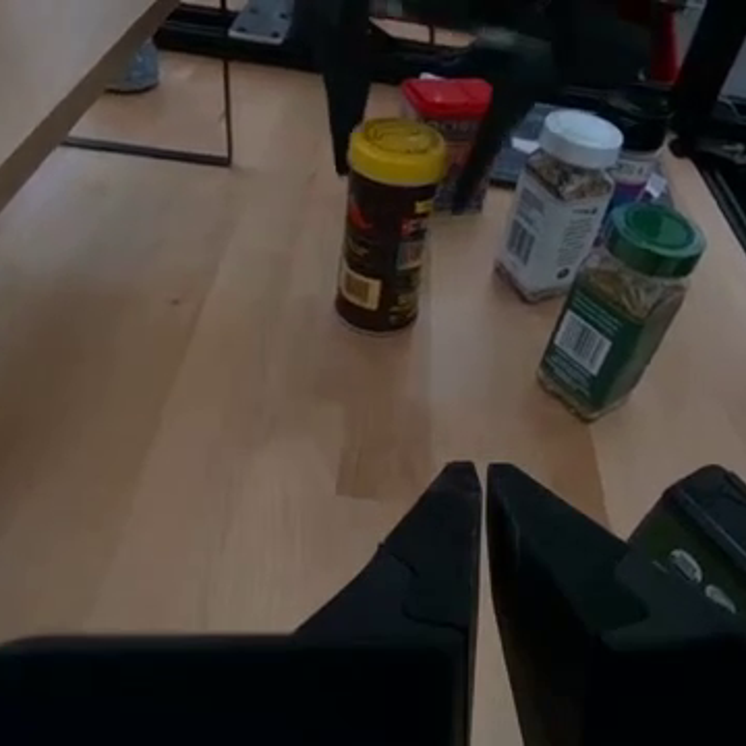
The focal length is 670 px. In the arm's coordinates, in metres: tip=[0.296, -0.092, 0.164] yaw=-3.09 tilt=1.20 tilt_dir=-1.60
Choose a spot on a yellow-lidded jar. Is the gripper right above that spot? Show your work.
Yellow-lidded jar: pixel (398, 148)
Spot straight below the gripper: below the image
Offset right in the image ≈ -0.015 m
Offset up in the image ≈ 0.238 m
Image right, in the arm's axes = (cos(yaw), sin(yaw)) = (cos(-3.09), sin(-3.09)) = (-0.999, -0.052)
Image up, in the arm's axes = (-sin(yaw), cos(yaw)) = (0.052, -0.999)
Move = offset right × image right + offset up × image up = -0.015 × (-0.999, -0.052) + 0.238 × (0.052, -0.999) = (0.027, -0.237) m
New position = tip + move = (0.296, -0.092) + (0.027, -0.237) = (0.323, -0.329) m
Length of the move = √(0.027² + (-0.237)²) = 0.239 m
Lined up (within 0.02 m)? 0.239 ≥ 0.02, so no
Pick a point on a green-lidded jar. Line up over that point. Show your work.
Green-lidded jar: pixel (633, 280)
Spot straight below the gripper: below the image
Offset right in the image ≈ 0.098 m
Offset up in the image ≈ 0.188 m
Image right, in the arm's axes = (cos(yaw), sin(yaw)) = (cos(-3.09), sin(-3.09)) = (-0.999, -0.052)
Image up, in the arm's axes = (-sin(yaw), cos(yaw)) = (0.052, -0.999)
Move = offset right × image right + offset up × image up = 0.098 × (-0.999, -0.052) + 0.188 × (0.052, -0.999) = (-0.088, -0.193) m
New position = tip + move = (0.296, -0.092) + (-0.088, -0.193) = (0.208, -0.285) m
Length of the move = √((-0.088)² + (-0.193)²) = 0.212 m
Lined up before moving (within 0.02 m)? 0.212 ≥ 0.02, so no
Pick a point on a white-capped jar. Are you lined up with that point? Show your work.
White-capped jar: pixel (564, 189)
Spot straight below the gripper: below the image
Offset right in the image ≈ 0.082 m
Offset up in the image ≈ 0.282 m
Image right, in the arm's axes = (cos(yaw), sin(yaw)) = (cos(-3.09), sin(-3.09)) = (-0.999, -0.052)
Image up, in the arm's axes = (-sin(yaw), cos(yaw)) = (0.052, -0.999)
Move = offset right × image right + offset up × image up = 0.082 × (-0.999, -0.052) + 0.282 × (0.052, -0.999) = (-0.067, -0.286) m
New position = tip + move = (0.296, -0.092) + (-0.067, -0.286) = (0.229, -0.378) m
Length of the move = √((-0.067)² + (-0.286)²) = 0.294 m
Lined up (within 0.02 m)? 0.294 ≥ 0.02, so no
